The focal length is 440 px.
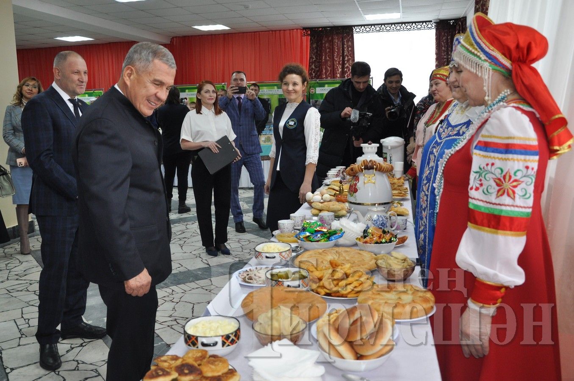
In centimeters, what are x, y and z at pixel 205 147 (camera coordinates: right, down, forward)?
(-72, -38, 385)

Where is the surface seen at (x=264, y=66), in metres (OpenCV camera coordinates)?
(-0.52, -2.88, 10.21)

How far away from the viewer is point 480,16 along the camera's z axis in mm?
1354

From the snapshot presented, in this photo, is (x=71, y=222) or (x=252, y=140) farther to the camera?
(x=252, y=140)

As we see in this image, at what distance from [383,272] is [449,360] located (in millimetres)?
373

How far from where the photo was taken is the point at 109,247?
1.38 metres

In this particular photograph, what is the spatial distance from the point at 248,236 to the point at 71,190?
2747 millimetres

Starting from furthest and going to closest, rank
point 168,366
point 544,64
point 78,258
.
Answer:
point 544,64, point 78,258, point 168,366

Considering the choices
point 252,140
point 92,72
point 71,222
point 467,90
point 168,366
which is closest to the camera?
point 168,366

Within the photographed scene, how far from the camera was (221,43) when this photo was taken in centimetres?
1041

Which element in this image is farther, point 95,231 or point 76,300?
point 76,300

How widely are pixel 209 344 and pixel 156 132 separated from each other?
0.88 m

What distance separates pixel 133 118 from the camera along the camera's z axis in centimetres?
147

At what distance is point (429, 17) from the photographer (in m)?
8.91

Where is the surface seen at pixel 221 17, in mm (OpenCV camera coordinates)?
(-1285, -3401, 8672)

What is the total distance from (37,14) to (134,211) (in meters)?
8.00

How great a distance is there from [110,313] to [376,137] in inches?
132

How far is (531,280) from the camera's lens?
4.18 feet

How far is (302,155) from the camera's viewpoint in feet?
9.71

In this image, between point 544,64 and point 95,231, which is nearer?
point 95,231

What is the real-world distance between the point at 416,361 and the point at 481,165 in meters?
0.55

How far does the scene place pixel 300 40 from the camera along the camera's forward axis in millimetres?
9969

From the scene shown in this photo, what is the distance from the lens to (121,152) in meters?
1.37
